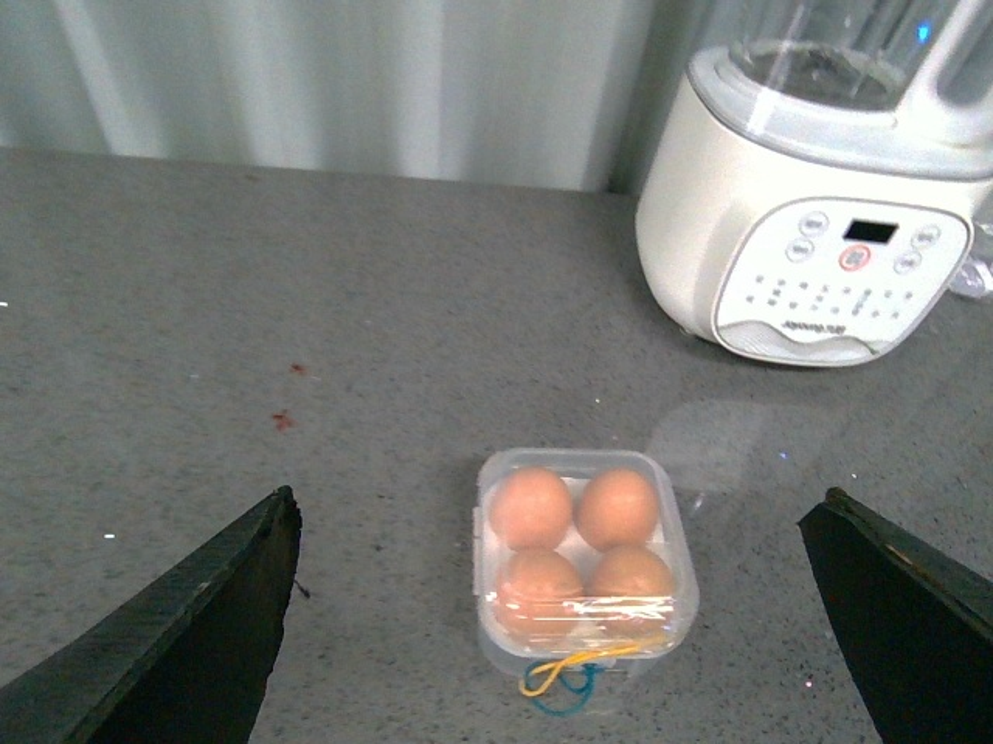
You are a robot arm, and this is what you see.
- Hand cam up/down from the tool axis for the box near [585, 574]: Down.
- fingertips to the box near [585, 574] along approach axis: 12.2 centimeters.
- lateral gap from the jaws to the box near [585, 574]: Right by 3.2 centimeters.
